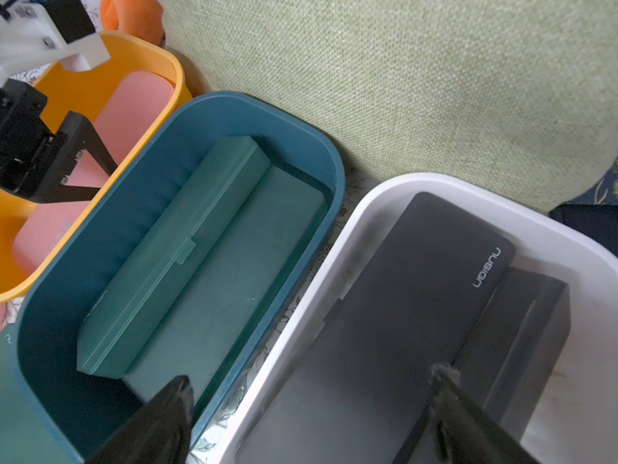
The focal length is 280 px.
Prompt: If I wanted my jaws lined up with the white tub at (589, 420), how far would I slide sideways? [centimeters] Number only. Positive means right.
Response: 15.1

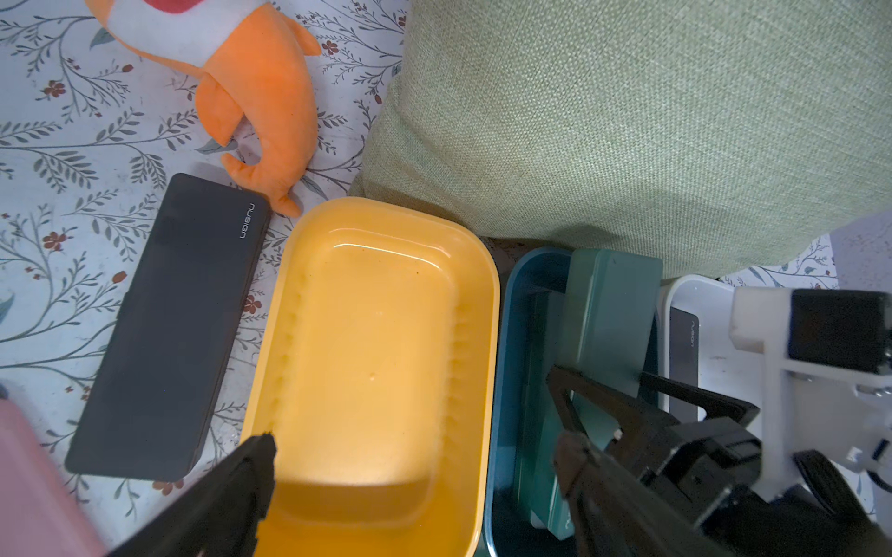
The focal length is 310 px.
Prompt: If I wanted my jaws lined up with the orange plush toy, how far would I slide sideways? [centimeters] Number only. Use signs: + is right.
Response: -13.1

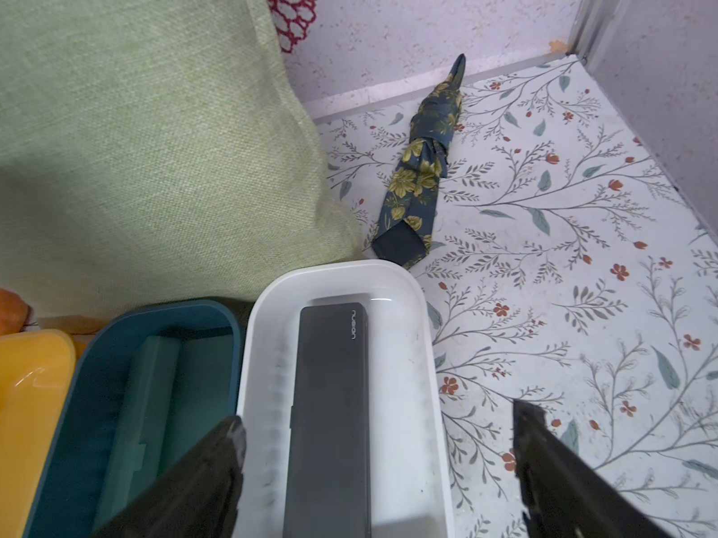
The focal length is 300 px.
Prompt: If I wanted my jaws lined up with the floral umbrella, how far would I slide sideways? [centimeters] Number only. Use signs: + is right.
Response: 2.5

